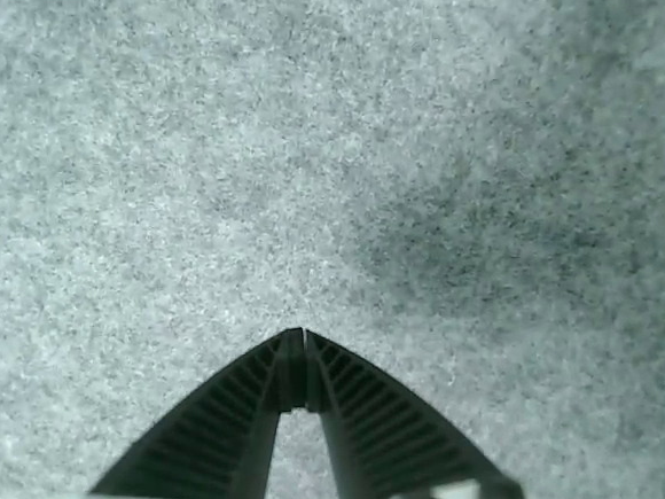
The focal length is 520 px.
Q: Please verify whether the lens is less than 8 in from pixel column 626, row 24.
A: yes
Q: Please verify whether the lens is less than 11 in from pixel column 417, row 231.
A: yes
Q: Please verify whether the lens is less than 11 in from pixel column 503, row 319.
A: yes
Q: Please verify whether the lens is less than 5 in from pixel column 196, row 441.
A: yes
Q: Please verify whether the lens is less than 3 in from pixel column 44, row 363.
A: no
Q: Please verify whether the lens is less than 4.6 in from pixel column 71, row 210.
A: no
